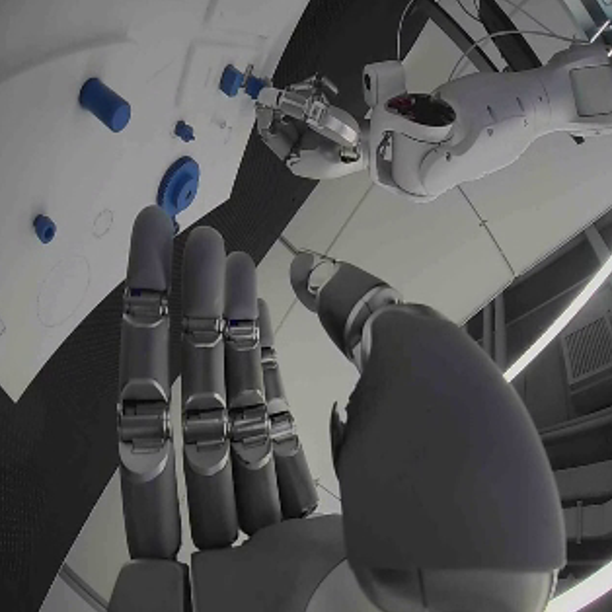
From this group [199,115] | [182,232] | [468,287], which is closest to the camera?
[199,115]

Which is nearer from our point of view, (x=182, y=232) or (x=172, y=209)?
(x=172, y=209)

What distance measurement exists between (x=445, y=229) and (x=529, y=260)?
45.5 cm

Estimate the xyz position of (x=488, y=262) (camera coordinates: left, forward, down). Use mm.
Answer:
(-870, 1097, -203)

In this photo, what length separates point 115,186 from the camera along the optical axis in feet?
0.64

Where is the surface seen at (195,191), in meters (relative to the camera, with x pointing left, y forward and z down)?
(0.130, 0.295, -0.111)

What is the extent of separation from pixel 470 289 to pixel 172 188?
1.31m

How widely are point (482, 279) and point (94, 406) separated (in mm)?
1461

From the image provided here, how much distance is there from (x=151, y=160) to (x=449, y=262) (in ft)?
4.13

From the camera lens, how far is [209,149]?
0.985 feet

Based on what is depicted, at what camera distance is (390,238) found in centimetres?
124.0

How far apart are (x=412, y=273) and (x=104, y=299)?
1.24 meters

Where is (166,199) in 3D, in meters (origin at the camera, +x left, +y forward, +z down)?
(0.150, 0.263, -0.096)

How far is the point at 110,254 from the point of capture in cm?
23.5

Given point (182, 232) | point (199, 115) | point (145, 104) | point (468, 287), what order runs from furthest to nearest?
point (468, 287), point (182, 232), point (199, 115), point (145, 104)

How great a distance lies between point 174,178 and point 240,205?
27.7 centimetres

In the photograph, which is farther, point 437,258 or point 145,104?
point 437,258

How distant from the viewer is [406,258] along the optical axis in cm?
123.1

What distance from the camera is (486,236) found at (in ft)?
3.53

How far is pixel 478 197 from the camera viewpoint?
1.05 m

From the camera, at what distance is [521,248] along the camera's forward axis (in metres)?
1.02

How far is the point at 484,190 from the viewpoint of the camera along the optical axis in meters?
1.03
